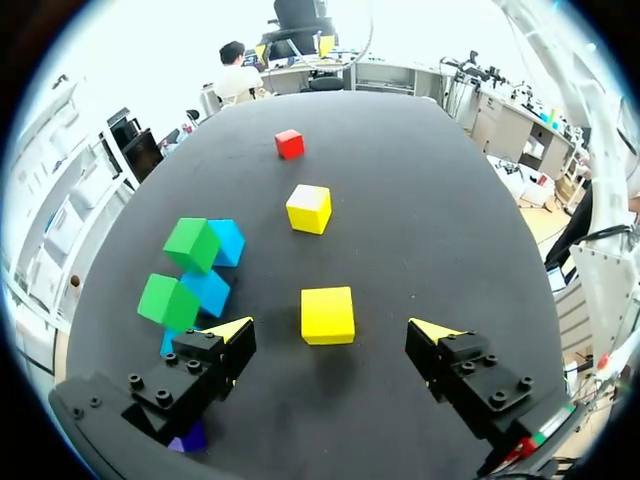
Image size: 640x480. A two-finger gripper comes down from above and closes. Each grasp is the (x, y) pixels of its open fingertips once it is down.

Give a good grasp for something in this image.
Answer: [[291, 322], [367, 319]]

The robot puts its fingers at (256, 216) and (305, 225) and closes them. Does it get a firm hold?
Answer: No

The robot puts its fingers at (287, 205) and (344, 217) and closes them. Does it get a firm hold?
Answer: Yes

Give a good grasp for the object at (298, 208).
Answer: [[287, 243], [332, 193]]

